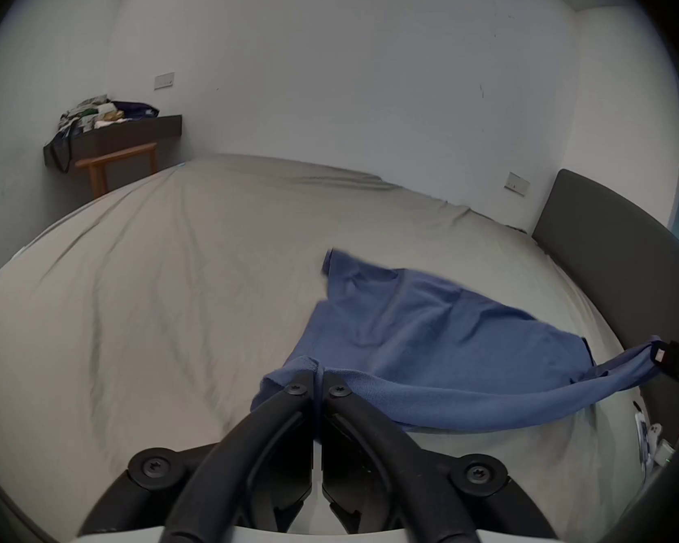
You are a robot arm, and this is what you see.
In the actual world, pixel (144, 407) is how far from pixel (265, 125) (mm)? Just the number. 1269
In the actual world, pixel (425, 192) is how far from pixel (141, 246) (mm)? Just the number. 1230
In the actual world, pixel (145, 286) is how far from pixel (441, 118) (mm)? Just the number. 1301
